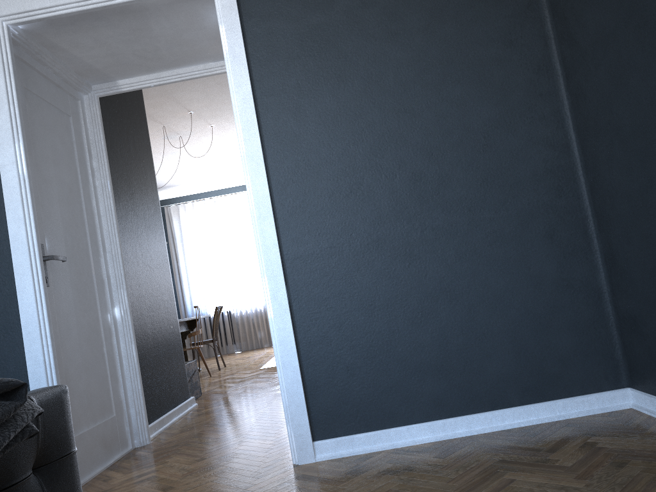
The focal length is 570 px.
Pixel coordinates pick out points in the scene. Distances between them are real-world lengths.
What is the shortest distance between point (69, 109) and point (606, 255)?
2.98m

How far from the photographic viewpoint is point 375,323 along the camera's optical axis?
2464 mm

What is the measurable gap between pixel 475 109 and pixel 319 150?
0.71 metres

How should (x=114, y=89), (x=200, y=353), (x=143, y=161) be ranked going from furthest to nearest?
(x=200, y=353), (x=143, y=161), (x=114, y=89)

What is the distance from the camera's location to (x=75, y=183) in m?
3.26

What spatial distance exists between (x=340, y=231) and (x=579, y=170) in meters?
1.07

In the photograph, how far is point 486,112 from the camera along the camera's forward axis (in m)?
2.51

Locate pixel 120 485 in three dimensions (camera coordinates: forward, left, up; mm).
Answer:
(2581, 942, -1049)

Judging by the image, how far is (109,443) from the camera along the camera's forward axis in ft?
10.1

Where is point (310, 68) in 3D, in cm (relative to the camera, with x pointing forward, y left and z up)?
(255, 8, 84)

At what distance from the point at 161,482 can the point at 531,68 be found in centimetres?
246

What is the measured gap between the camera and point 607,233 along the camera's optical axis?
7.72 ft

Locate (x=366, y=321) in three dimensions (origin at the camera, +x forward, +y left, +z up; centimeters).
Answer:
(247, -17, -29)

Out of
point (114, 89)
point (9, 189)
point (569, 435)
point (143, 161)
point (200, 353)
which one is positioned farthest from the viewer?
point (200, 353)

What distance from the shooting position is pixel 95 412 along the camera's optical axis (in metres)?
3.00

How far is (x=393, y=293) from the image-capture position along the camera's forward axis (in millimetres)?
2470

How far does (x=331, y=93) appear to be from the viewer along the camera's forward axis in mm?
2540

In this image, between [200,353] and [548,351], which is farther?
[200,353]

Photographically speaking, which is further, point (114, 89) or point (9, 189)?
point (114, 89)

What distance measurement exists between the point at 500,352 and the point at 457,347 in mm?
183

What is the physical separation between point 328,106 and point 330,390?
1.25 m

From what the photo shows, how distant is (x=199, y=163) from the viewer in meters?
8.60

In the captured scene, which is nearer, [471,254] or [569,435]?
[569,435]
